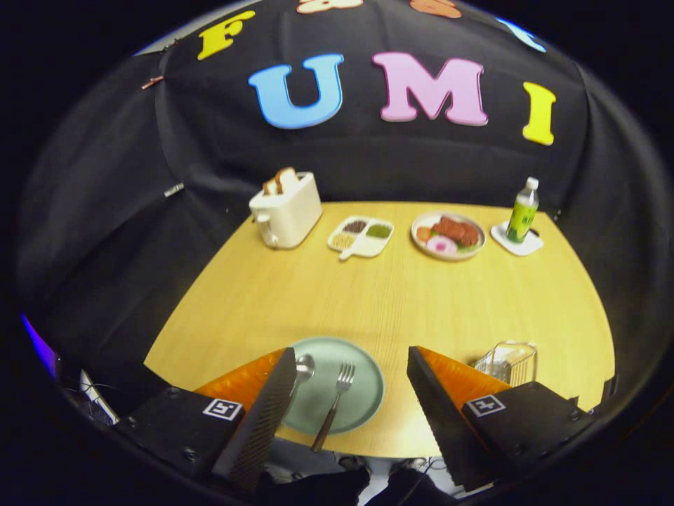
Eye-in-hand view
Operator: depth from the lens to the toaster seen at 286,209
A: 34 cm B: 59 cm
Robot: B: 59 cm
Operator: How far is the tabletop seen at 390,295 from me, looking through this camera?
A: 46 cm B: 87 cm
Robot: A: 46 cm
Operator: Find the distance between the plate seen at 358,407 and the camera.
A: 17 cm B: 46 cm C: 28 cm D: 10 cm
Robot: C: 28 cm
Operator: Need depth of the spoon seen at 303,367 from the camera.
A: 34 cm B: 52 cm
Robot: A: 34 cm
